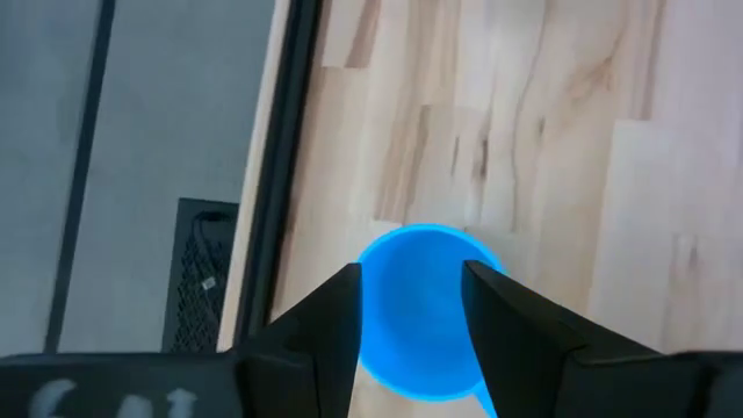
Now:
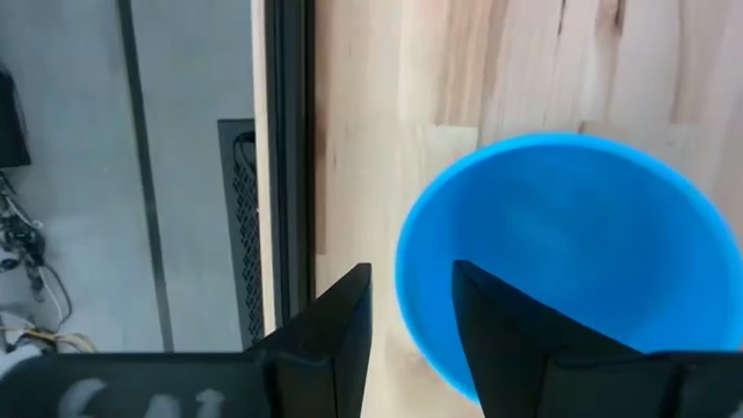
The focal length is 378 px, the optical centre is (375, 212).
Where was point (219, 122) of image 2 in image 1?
[181, 200]
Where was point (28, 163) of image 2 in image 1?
out of view
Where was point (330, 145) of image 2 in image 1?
[297, 224]
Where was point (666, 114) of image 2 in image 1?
[509, 227]
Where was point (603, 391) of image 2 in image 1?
on the gripper
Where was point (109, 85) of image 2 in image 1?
[57, 149]
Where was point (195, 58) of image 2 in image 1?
[158, 140]
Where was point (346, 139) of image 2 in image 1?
[310, 221]
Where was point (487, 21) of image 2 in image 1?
[411, 160]
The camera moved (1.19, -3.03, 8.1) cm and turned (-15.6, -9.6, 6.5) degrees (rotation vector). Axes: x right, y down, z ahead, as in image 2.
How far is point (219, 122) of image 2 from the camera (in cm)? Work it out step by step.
In image 1: (181, 200)
Lens distortion: small
With the camera's turn undone = (181, 200) rotated by (15.6, 9.6, -6.5) degrees = (244, 116)
Shift in x = 244 - 219 = 25 px
Pixels from centre = 244 - 375 = -131 px
Depth = (focal length * move right - pixels from centre * move ahead) / shift = (378 * 1.19 - (-131) * 8.1) / 25 = (449.82 - (-1061.1)) / 25 = 1510.92 / 25 = 60.4 cm
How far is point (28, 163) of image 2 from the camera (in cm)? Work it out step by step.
In image 1: out of view, so can't triangulate
Depth by eye ≈ 192.8 cm
